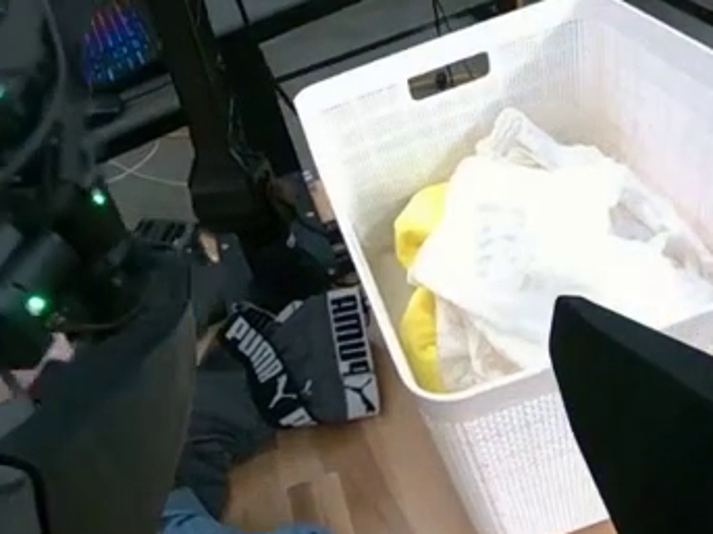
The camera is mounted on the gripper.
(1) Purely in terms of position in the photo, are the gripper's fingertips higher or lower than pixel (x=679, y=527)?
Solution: higher
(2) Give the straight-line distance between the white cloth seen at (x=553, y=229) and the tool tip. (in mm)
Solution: 375 millimeters
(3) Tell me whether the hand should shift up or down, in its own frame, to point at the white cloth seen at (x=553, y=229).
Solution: down
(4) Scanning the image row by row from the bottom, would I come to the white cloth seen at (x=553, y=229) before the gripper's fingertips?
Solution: no
